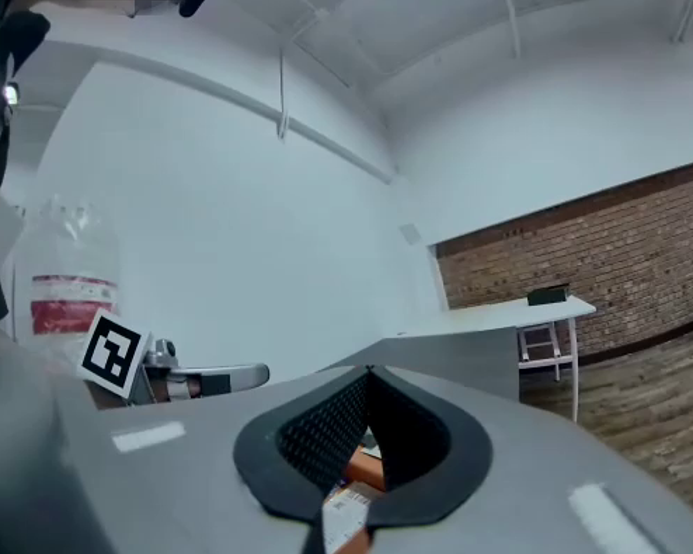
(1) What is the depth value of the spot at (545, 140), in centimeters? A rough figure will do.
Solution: Somewhere near 108 cm.
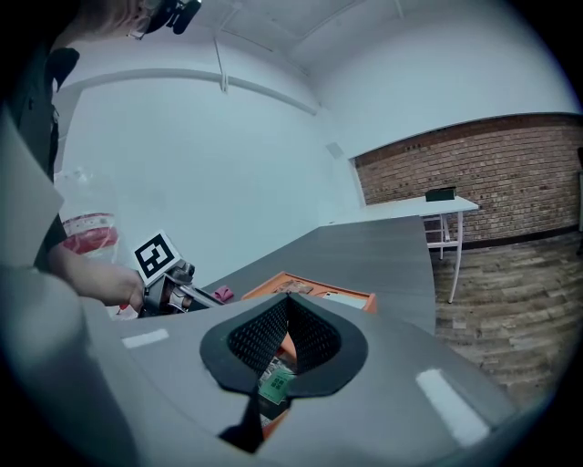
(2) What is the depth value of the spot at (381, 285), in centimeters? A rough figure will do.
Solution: Somewhere near 30 cm.
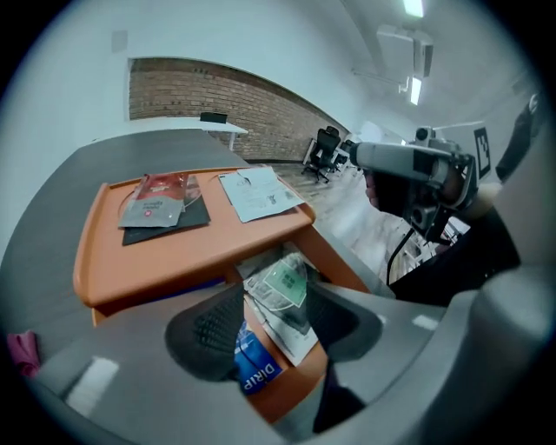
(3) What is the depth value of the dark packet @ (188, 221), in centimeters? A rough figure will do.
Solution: Somewhere near 11 cm.
